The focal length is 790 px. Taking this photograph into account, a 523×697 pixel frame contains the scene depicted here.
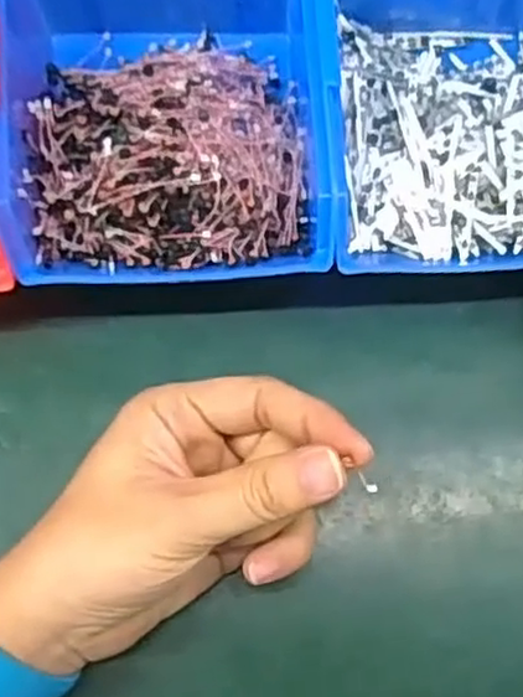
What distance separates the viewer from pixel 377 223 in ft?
1.123

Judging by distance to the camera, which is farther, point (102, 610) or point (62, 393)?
point (62, 393)

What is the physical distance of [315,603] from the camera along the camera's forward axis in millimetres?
327

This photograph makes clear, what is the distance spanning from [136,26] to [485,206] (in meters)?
0.177

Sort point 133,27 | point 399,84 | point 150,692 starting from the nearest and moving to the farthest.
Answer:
point 150,692 < point 399,84 < point 133,27

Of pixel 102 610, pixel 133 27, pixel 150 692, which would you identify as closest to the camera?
pixel 102 610

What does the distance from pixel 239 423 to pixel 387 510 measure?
0.306 ft

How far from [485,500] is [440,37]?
21.7 cm

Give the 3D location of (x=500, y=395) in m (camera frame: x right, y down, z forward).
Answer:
(0.108, 0.021, 0.350)

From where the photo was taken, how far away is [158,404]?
287mm

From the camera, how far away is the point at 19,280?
1.046 ft

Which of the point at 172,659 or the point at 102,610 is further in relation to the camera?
the point at 172,659

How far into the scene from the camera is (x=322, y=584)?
1.080 ft

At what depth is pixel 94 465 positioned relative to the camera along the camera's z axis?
0.284m

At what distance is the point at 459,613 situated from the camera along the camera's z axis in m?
0.325

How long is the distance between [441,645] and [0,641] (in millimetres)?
175

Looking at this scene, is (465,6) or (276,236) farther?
(465,6)

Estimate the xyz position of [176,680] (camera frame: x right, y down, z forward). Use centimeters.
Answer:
(-3.5, 13.5, 31.4)

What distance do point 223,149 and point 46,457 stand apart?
0.486ft

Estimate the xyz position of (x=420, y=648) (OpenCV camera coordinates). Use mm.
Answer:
(68, 129, 322)

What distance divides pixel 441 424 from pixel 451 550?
0.056m

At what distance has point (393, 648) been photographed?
12.70 inches

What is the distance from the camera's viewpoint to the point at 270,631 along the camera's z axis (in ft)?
1.061
